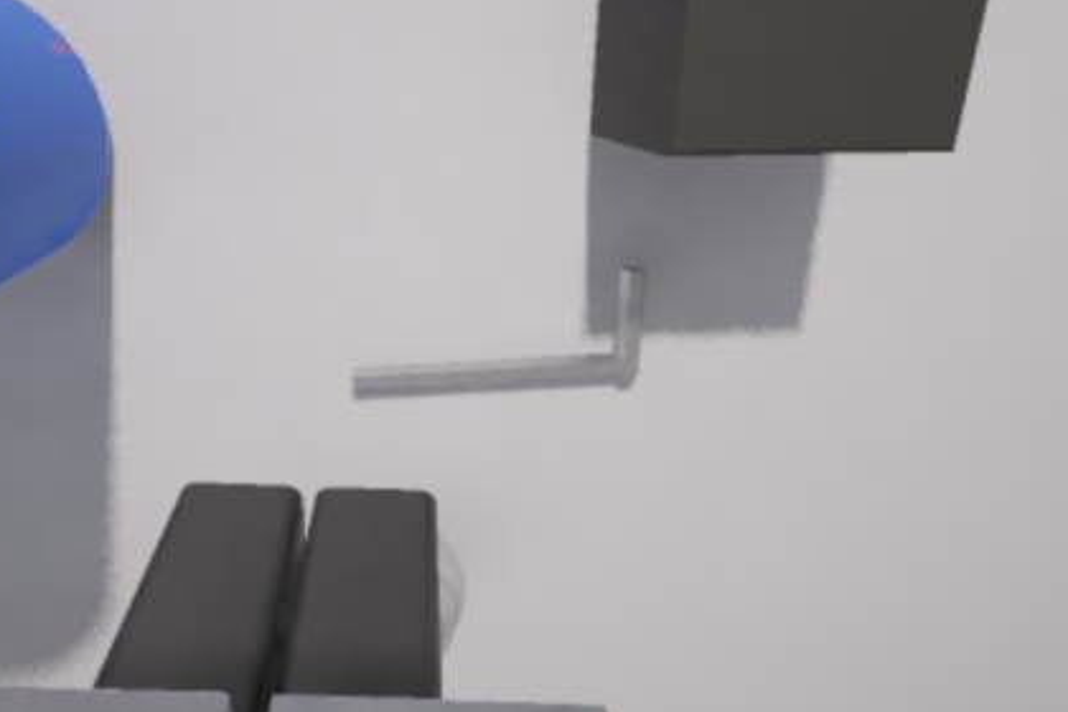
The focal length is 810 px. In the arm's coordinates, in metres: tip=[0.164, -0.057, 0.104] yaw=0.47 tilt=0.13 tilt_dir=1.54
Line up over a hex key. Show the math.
Hex key: pixel (535, 364)
Where the gripper would land: (341, 272)
Offset right in the image ≈ 0.054 m
Offset up in the image ≈ -0.023 m
Image right, in the arm's axes = (cos(yaw), sin(yaw)) = (cos(0.47), sin(0.47)) = (0.892, 0.453)
Image up, in the arm's axes = (-sin(yaw), cos(yaw)) = (-0.453, 0.892)
Move = offset right * image right + offset up * image up = 0.054 * (0.892, 0.453) + (-0.023) * (-0.453, 0.892) = (0.059, 0.004) m
New position = tip + move = (0.164, -0.057) + (0.059, 0.004) = (0.223, -0.053) m
Length of the move = sqrt(0.059^2 + 0.004^2) = 0.059 m
Lined up already (within 0.02 m)? 0.059 >= 0.02, so no
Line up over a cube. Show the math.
Cube: pixel (789, 39)
Where the gripper would land: (341, 272)
Offset right in the image ≈ 0.081 m
Offset up in the image ≈ 0.059 m
Image right, in the arm's axes = (cos(yaw), sin(yaw)) = (cos(0.47), sin(0.47)) = (0.892, 0.453)
Image up, in the arm's axes = (-sin(yaw), cos(yaw)) = (-0.453, 0.892)
Move = offset right * image right + offset up * image up = 0.081 * (0.892, 0.453) + 0.059 * (-0.453, 0.892) = (0.046, 0.089) m
New position = tip + move = (0.164, -0.057) + (0.046, 0.089) = (0.210, 0.032) m
Length of the move = sqrt(0.046^2 + 0.089^2) = 0.100 m
Lined up already (within 0.02 m)? 0.100 >= 0.02, so no
